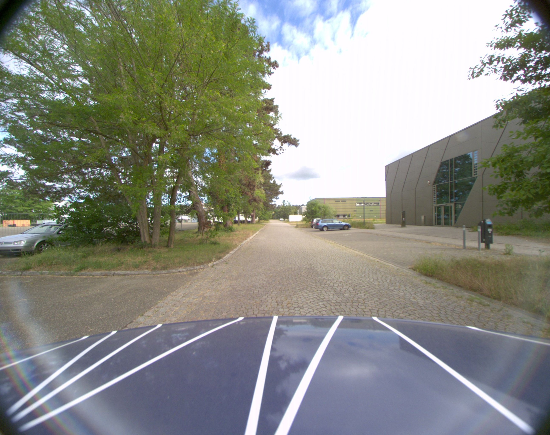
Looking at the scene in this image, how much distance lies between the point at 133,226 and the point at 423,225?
2900 centimetres

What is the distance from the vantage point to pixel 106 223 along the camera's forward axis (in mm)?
8244

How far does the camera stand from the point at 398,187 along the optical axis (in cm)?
2968

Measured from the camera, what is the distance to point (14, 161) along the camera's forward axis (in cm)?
559

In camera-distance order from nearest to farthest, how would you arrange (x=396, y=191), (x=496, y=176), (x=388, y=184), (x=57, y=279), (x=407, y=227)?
(x=496, y=176) → (x=57, y=279) → (x=407, y=227) → (x=396, y=191) → (x=388, y=184)

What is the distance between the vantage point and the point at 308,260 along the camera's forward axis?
778 centimetres

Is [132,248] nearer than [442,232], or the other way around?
[132,248]

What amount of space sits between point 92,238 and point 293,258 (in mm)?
8491

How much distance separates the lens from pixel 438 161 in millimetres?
22327

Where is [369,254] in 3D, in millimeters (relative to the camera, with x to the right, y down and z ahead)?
(4420, 1666, 9127)

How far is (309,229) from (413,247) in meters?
18.7

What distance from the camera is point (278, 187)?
4351 centimetres

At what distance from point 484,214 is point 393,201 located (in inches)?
539

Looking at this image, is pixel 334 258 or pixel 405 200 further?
pixel 405 200

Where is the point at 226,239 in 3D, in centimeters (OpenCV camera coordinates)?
(-342, 137, 1326)

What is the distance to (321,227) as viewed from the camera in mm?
23656

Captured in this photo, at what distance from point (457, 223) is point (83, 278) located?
2859 cm

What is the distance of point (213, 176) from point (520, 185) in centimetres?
792

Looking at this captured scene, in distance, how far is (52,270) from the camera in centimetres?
603

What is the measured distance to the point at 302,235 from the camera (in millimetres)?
19215

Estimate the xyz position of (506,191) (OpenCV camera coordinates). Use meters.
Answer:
(5.45, -0.67, 4.57)

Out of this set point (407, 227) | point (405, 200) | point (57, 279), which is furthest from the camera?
point (405, 200)
